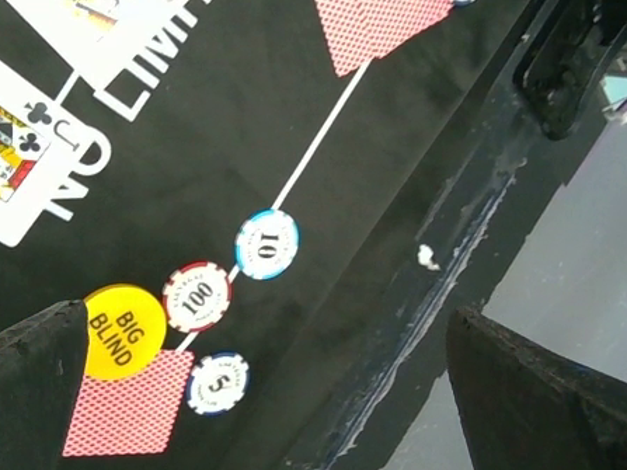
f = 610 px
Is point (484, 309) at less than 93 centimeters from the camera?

yes

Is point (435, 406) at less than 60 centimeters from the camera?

yes

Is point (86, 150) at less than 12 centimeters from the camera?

no

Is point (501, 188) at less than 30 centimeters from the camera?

no

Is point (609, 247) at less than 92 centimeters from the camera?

yes

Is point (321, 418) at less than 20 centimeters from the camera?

no

